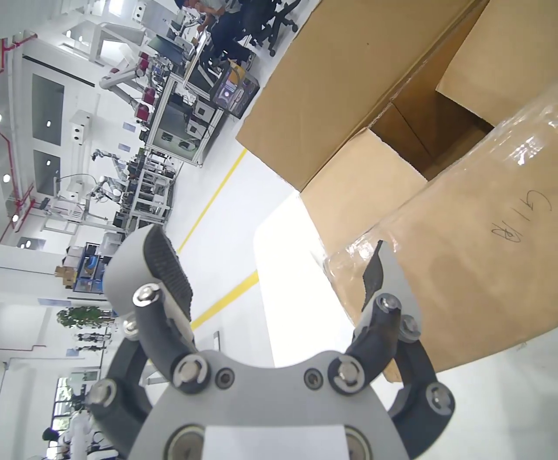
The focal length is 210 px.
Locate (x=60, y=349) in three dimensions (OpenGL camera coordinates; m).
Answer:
(-5.389, -2.983, -4.829)

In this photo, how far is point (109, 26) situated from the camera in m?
4.371

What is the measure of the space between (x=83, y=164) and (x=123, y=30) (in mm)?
3640

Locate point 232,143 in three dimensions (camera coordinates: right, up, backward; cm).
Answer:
(-49.2, 110.1, -258.7)

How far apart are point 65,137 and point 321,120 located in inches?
325.94

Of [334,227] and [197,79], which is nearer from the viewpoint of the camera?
[334,227]

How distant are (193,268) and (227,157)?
1490 mm

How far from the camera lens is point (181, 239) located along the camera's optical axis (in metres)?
3.410

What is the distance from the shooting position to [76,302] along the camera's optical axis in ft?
16.088

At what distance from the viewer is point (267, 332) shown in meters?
1.405

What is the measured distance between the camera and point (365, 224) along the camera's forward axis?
0.707 ft

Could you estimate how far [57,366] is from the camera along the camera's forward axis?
468.0 centimetres

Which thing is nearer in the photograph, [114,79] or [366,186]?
[366,186]

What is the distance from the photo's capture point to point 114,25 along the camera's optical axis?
14.356ft

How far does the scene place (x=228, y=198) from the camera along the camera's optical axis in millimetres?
2356

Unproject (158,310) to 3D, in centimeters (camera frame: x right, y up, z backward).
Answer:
(-4.3, -3.0, -7.8)

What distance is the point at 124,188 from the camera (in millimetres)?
4339

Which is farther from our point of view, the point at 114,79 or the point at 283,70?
the point at 114,79

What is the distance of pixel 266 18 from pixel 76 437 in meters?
3.742

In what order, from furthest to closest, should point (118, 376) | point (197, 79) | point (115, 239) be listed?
point (115, 239) > point (197, 79) > point (118, 376)

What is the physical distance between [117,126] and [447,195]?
7686 mm

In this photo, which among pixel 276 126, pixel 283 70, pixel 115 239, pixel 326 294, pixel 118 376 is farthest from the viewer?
pixel 115 239

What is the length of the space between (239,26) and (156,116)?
1568 millimetres
